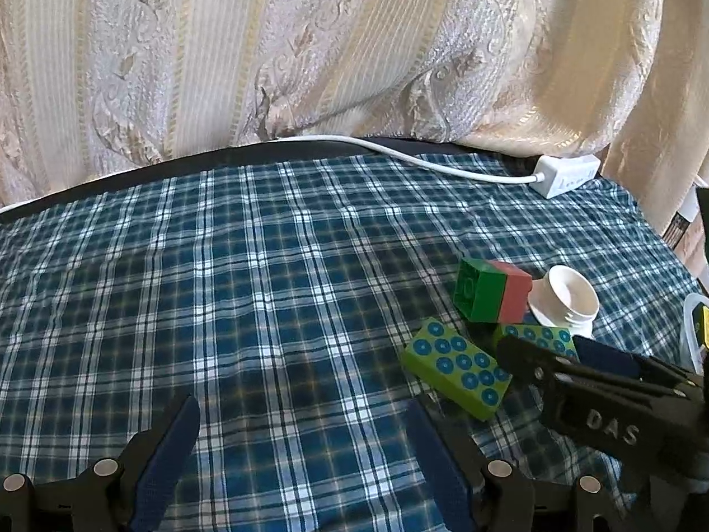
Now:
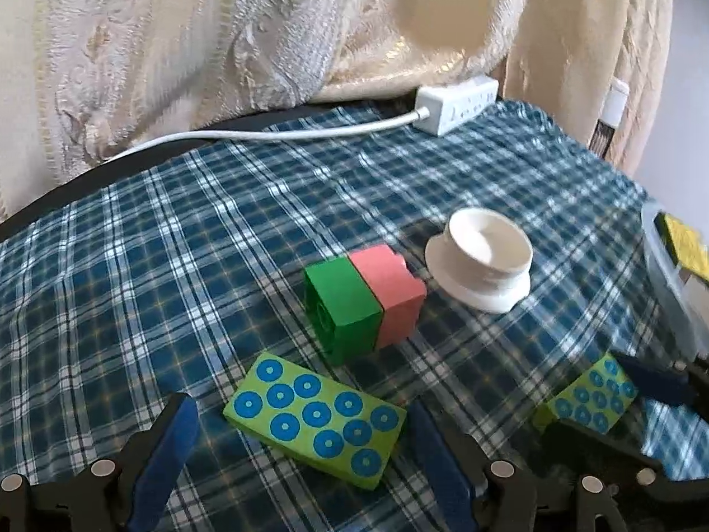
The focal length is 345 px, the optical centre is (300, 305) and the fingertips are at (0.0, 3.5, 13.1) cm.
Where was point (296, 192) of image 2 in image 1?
[444, 216]
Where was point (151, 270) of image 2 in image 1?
[335, 241]
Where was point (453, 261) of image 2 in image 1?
[546, 298]
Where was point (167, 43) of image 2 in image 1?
[364, 64]
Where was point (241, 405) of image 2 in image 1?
[418, 346]
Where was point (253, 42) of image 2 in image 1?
[427, 84]
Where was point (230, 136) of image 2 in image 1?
[388, 153]
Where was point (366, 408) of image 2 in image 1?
[491, 365]
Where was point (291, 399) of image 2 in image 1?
[449, 349]
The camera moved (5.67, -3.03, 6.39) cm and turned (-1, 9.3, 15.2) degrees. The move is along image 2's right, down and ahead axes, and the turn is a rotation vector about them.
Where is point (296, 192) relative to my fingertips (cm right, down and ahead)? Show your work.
Same point in image 1: (444, 216)
Lens distortion: too large to triangulate
Estimated depth ≈ 22.0 cm
Right of the camera ≈ -0.3 cm
Down from the camera ≈ -7.4 cm
From the fingertips = (right, down, depth) - fingertips = (-0.3, -7.4, 22.0) - (0.0, 3.5, 13.1) = (-0.3, -10.9, 8.9) cm
Between the fingers? no
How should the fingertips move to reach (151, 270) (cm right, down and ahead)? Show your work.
Same point in image 1: (335, 241)
Lens distortion: too large to triangulate
Estimated depth ≈ 18.1 cm
Right of the camera ≈ -8.4 cm
Down from the camera ≈ -2.0 cm
From the fingertips = (right, down, depth) - fingertips = (-8.4, -2.0, 18.1) - (0.0, 3.5, 13.1) = (-8.4, -5.5, 5.0) cm
Between the fingers? no
